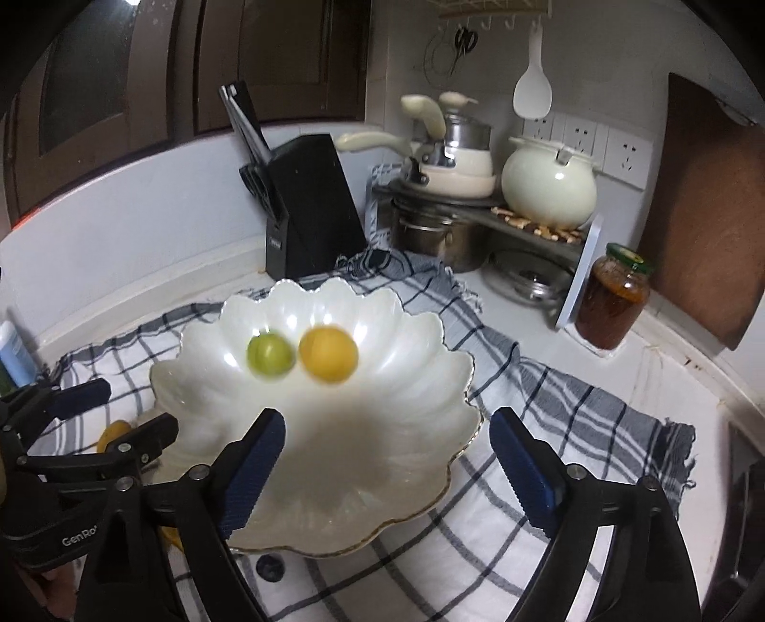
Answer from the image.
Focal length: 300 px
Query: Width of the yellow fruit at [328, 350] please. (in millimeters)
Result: 62
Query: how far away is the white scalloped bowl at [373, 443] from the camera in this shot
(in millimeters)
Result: 243
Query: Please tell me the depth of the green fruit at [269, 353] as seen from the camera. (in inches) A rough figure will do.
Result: 11
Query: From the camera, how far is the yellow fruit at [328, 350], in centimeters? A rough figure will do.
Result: 28
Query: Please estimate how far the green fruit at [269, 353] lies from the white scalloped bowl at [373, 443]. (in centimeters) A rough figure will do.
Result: 13
